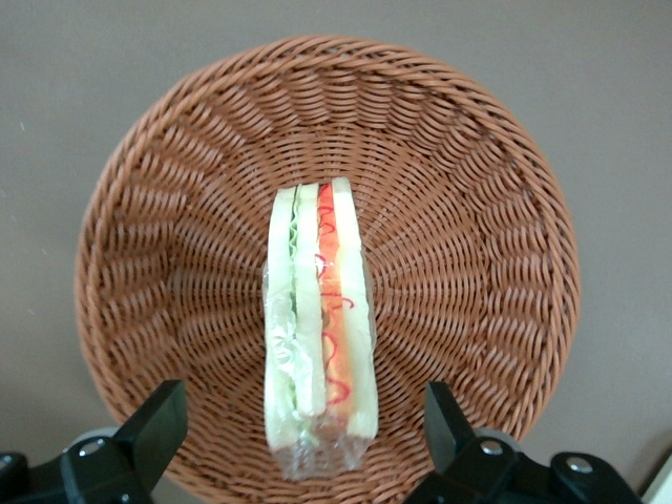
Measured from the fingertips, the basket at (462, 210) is 0.172 metres away.
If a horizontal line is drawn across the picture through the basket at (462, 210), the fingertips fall below it.
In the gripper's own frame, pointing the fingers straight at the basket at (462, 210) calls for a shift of 0.097 metres right and 0.064 metres up.
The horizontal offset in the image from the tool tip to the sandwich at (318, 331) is 0.003 metres right.
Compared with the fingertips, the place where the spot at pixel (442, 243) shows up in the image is higher.
